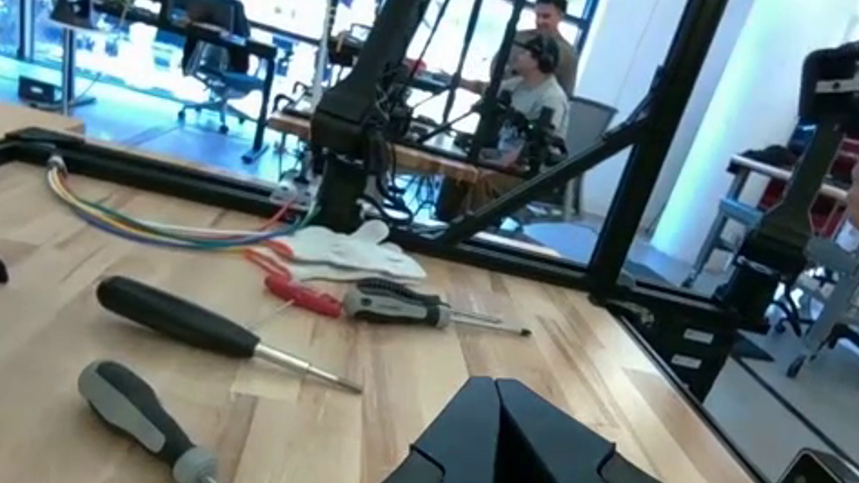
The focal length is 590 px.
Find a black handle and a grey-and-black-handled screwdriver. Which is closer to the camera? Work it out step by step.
Black handle: at (135, 300), depth ≈ 40.6 cm
Grey-and-black-handled screwdriver: at (118, 394), depth ≈ 32.2 cm
Comparison: 32.2 < 40.6
Closer to the camera: grey-and-black-handled screwdriver
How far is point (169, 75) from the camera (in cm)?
370.6
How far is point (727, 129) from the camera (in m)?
3.946
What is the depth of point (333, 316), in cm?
51.7
